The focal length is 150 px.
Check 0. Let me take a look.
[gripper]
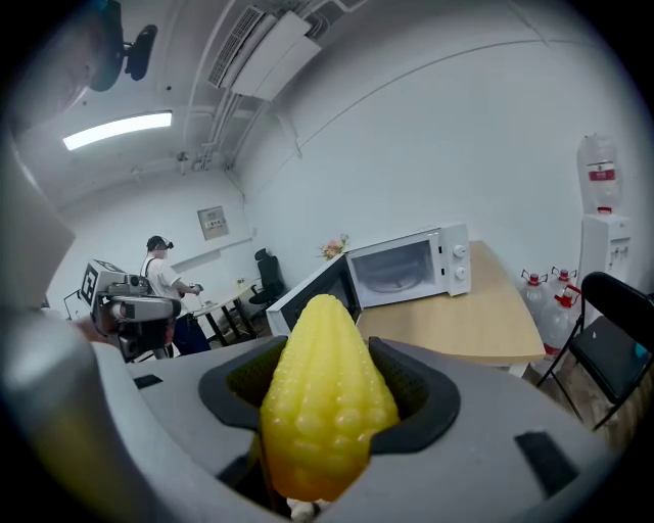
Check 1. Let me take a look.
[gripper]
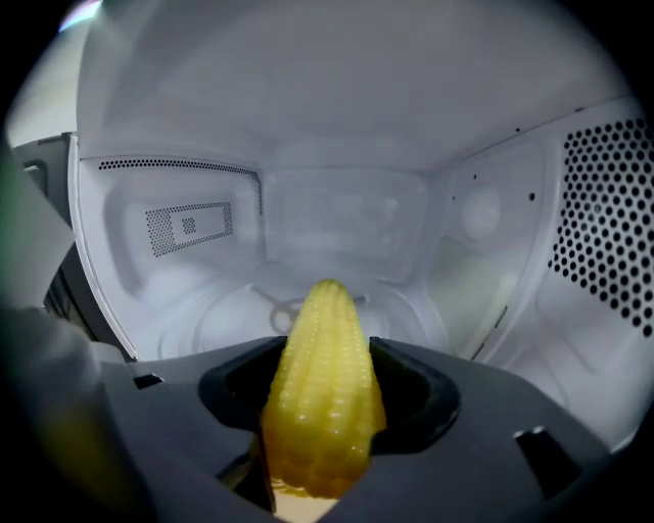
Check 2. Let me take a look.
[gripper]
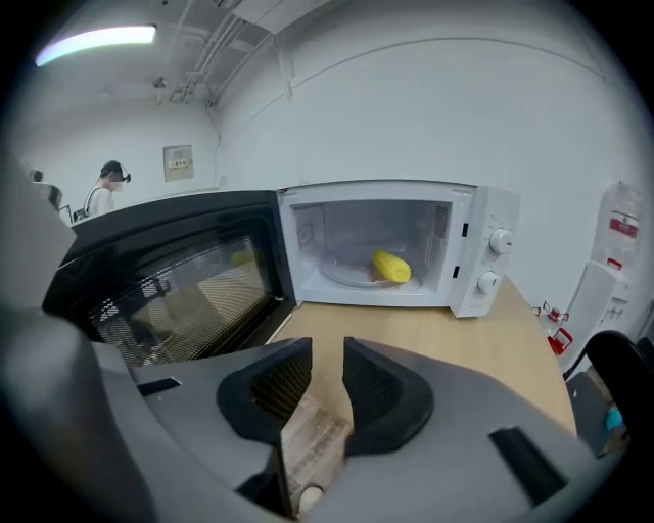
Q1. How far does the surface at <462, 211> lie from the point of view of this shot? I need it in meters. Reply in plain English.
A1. About 0.20 m from the camera.

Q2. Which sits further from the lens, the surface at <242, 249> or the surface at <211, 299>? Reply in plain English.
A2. The surface at <242, 249> sits farther back.

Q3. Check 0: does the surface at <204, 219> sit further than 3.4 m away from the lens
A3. no

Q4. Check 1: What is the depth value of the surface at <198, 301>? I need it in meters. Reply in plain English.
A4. That's 0.16 m.

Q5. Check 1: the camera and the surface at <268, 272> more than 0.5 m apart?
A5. no

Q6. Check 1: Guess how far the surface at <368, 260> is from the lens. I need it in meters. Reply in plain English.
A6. Somewhere near 0.25 m.

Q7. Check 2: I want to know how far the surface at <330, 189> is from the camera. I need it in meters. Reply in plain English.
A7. Somewhere near 0.23 m.

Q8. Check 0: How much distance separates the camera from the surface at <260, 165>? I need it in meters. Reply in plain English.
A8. Its depth is about 2.02 m.

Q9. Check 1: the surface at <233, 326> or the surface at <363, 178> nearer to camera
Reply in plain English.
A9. Pretty sure it's the surface at <233, 326>.

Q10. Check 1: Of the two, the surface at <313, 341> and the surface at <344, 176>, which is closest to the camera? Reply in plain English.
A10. The surface at <313, 341> is nearer.

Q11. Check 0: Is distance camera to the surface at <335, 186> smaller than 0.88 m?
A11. no

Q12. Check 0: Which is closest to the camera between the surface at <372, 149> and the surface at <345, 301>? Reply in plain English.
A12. That would be the surface at <345, 301>.

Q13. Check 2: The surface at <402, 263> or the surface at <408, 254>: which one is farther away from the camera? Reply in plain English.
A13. The surface at <408, 254> is the more distant one.

